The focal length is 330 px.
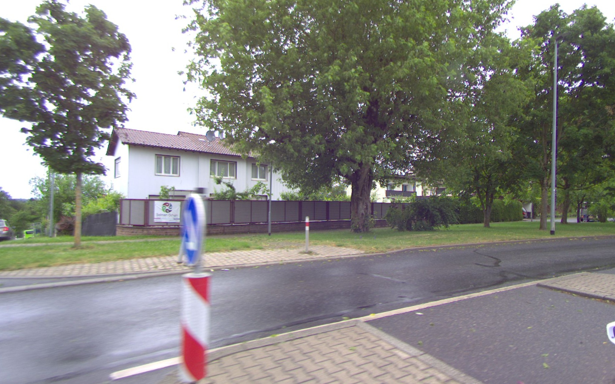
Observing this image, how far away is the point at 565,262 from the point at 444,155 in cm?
1053

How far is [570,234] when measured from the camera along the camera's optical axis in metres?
13.8

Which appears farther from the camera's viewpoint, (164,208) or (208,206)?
(208,206)

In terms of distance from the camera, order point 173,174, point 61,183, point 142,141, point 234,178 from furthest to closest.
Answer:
point 61,183 → point 234,178 → point 173,174 → point 142,141

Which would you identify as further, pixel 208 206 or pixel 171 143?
pixel 171 143

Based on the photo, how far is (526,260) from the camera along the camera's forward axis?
798cm

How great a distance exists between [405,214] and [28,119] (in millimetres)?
17893

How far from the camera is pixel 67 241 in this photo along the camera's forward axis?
11.7 metres

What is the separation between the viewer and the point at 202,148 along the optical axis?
2727 centimetres

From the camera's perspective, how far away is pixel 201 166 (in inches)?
1090

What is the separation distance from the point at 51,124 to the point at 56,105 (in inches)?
30.4

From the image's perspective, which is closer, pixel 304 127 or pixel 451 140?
pixel 304 127

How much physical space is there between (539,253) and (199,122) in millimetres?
12080

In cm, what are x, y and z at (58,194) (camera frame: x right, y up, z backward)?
(-2414, -20, -3153)

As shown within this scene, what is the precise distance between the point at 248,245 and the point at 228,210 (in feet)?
29.6

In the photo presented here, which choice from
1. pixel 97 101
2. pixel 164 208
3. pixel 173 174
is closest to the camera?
pixel 97 101

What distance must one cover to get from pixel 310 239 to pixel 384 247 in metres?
2.82

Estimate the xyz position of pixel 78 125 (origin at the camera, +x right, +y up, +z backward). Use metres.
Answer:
(-6.67, 1.86, -9.49)

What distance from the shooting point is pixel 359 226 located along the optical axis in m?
18.4

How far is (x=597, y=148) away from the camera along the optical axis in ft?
70.9

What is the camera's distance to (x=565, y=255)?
8.82 meters

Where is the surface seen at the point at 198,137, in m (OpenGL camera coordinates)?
(-10.25, 4.90, -30.58)

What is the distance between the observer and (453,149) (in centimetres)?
1480
